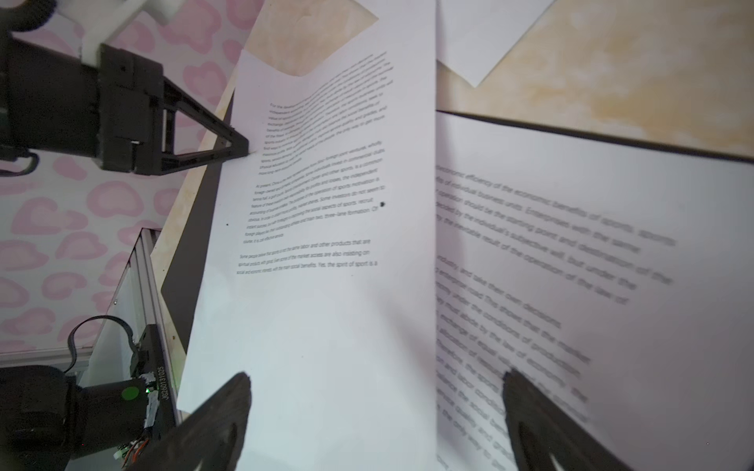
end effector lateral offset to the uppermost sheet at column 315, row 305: 0.039 m left
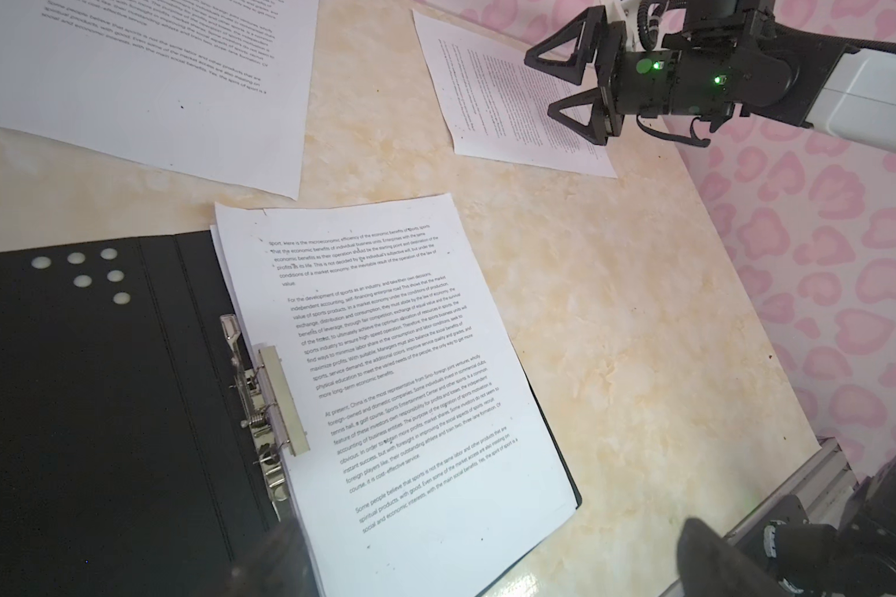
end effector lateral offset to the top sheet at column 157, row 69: 0.257 m left
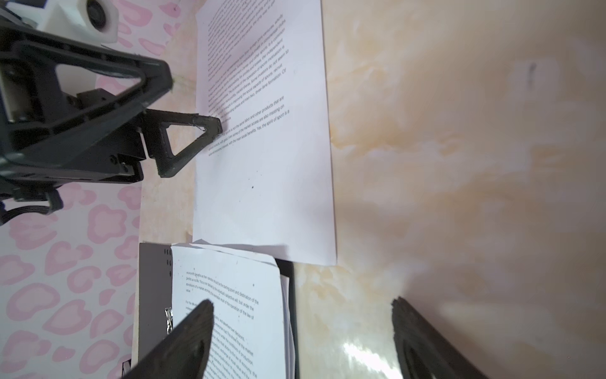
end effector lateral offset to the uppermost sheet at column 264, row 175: 0.029 m left
